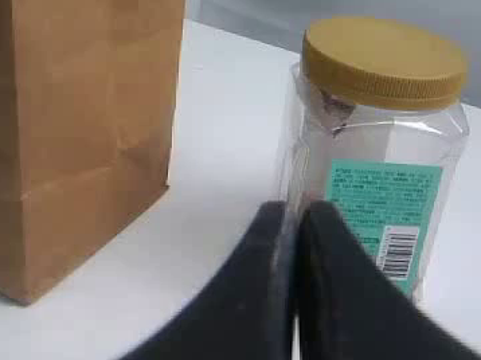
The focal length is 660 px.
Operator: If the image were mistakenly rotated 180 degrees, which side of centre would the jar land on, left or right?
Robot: left
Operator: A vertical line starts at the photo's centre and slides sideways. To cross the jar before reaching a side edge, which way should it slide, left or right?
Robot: right
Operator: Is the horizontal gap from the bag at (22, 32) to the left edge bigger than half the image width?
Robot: no
